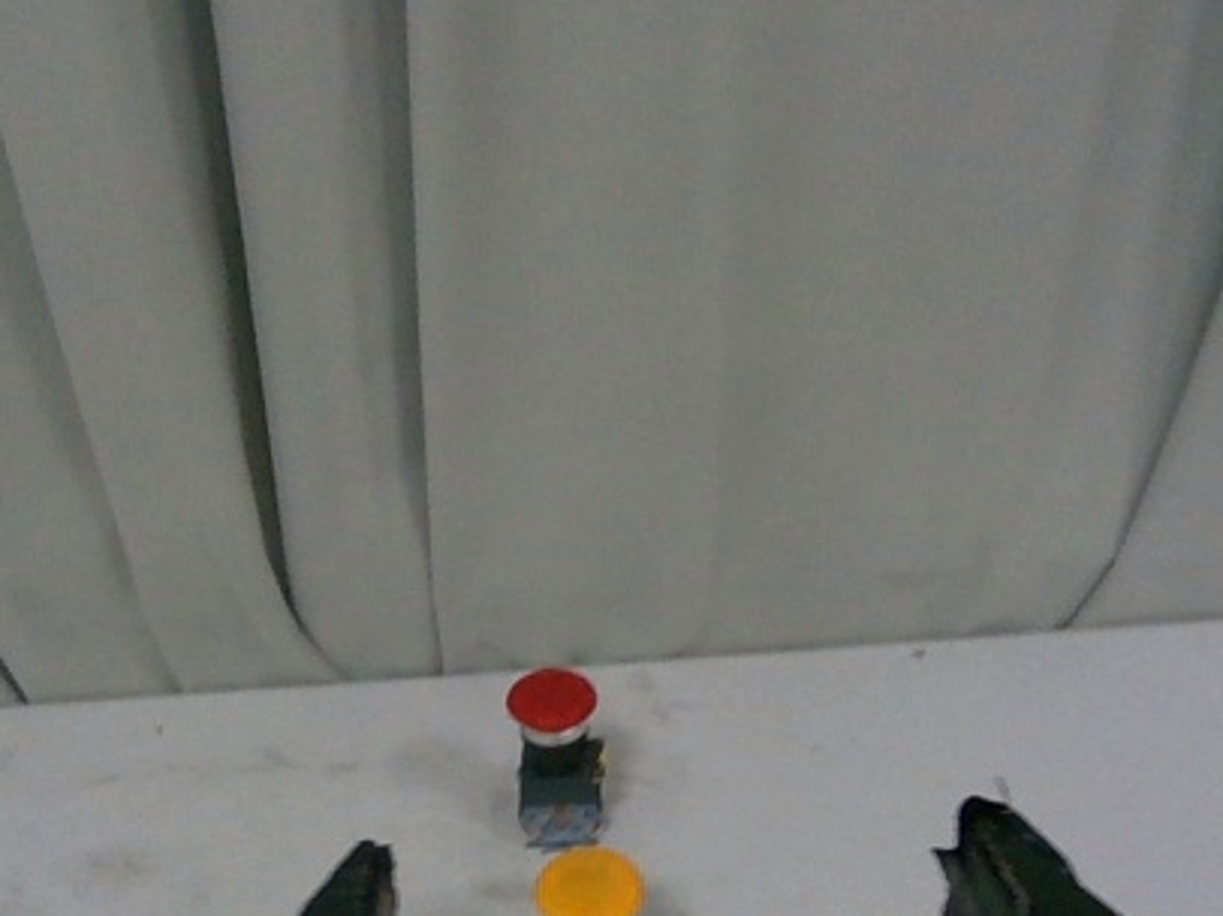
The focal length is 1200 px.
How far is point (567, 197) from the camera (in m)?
0.460
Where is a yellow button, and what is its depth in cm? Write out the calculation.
Location: (588, 887)
Edges: (537, 903), (641, 882)
Size in pixels = √((641 − 537)² + (903 − 882)²) = 106 px
Physical size ≈ 3.6 cm
Distance = focal length × physical size / size in pixels = 1200 × 3.6 / 106 = 40.8 cm
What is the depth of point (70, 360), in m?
0.491
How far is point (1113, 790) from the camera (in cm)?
52.9
